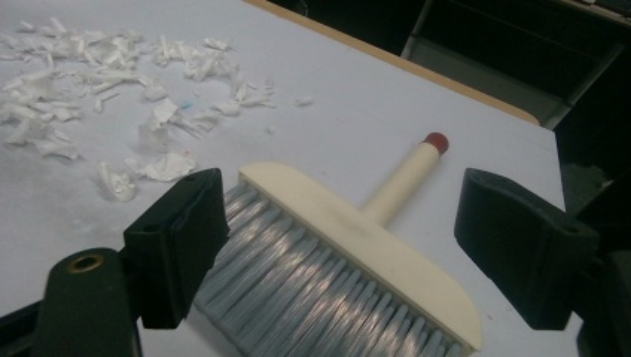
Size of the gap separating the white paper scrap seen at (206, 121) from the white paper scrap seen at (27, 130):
3.8 inches
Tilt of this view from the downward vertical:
47°
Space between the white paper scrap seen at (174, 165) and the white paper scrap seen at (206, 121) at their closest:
1.5 inches
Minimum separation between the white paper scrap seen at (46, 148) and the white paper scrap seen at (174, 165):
1.1 inches
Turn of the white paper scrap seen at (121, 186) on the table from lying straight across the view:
37°
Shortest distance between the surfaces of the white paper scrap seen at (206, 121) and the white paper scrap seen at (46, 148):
3.2 inches
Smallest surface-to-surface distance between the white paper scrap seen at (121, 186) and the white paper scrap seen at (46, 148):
0.7 inches
